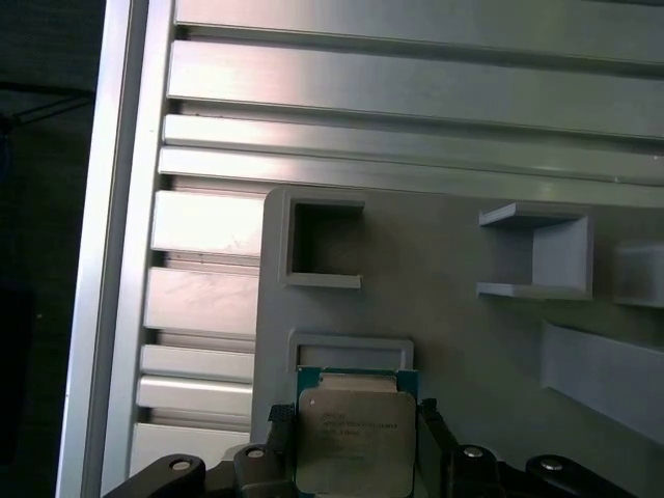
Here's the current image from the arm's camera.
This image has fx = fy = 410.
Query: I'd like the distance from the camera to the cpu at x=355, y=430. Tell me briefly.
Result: Roughly 0.143 metres.
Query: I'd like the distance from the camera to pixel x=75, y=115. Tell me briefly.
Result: Roughly 1.078 metres.
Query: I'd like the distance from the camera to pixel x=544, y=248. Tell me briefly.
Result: Roughly 0.194 metres.
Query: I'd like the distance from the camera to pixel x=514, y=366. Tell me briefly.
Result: Roughly 0.202 metres.
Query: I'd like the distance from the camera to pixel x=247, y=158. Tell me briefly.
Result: Roughly 0.213 metres.
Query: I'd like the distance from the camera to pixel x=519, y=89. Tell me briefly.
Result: Roughly 0.214 metres.
